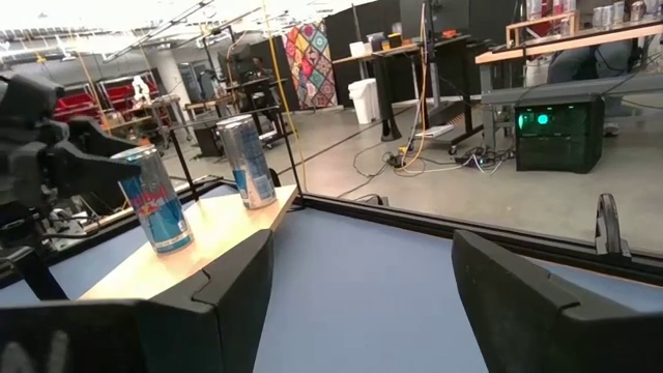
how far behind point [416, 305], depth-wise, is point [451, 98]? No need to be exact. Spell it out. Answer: three hundred twenty-two centimetres
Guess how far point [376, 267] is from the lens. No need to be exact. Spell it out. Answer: thirty-nine centimetres
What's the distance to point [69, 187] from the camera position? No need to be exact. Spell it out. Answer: thirty-three centimetres
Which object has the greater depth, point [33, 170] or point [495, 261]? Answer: point [33, 170]
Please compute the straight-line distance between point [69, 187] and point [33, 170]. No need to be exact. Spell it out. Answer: three centimetres
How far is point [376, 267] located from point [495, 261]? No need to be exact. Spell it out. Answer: thirty-one centimetres
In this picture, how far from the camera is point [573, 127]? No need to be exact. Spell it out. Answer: two hundred twenty centimetres
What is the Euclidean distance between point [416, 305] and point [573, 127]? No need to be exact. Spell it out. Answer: two hundred forty-seven centimetres
